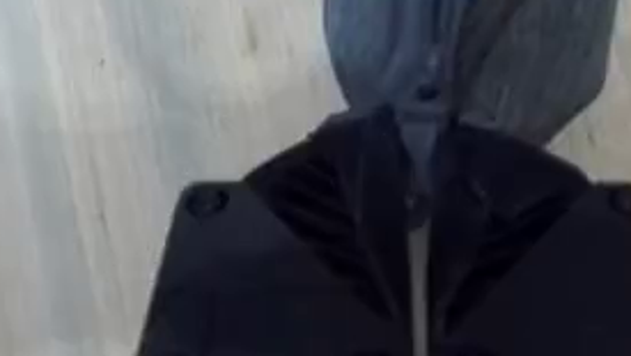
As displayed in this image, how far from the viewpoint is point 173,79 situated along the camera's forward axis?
0.281m

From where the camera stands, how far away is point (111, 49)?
0.941 ft

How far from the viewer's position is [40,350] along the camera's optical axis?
0.970 feet

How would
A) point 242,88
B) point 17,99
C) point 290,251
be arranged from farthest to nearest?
point 17,99 > point 242,88 > point 290,251

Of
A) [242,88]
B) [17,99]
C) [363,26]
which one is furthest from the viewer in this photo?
[17,99]

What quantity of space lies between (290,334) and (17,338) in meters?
0.203

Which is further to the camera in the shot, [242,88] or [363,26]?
[242,88]

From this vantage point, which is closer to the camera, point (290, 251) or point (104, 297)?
point (290, 251)

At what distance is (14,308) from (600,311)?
228mm

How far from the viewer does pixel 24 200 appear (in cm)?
29.6

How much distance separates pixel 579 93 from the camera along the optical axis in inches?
8.80

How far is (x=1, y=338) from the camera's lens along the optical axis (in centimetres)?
29.9

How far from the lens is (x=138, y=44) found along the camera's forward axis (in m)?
0.284

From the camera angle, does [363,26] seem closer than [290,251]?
No

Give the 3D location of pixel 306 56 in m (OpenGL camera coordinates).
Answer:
(-0.003, 0.039, -0.270)

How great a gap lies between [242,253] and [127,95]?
16.2 cm

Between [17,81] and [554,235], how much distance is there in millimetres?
218

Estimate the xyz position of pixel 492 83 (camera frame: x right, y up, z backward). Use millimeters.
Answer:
(44, 23, -203)

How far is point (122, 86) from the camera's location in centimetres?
28.6

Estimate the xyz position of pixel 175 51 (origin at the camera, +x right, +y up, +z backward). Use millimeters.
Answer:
(-46, 42, -281)

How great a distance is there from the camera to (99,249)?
289 millimetres

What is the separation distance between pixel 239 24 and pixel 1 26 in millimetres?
85

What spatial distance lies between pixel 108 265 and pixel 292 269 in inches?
6.68
